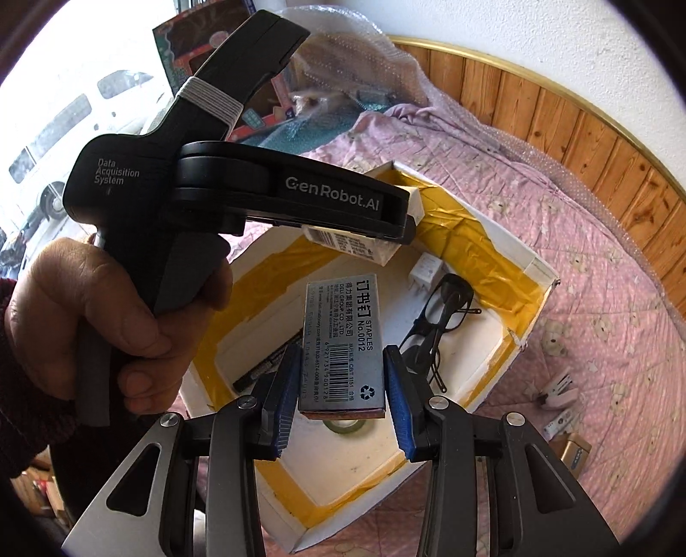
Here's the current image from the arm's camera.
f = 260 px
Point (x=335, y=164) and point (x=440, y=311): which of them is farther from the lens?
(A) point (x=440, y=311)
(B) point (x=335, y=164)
B
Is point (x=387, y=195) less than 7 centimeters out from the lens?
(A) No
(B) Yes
A
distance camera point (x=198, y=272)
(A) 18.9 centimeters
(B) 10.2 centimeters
B
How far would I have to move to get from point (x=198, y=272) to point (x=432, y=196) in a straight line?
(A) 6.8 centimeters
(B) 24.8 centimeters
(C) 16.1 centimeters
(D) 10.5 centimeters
B
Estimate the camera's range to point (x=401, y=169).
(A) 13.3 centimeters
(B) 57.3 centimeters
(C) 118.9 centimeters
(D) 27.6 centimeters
D
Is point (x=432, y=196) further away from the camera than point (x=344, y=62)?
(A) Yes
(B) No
B
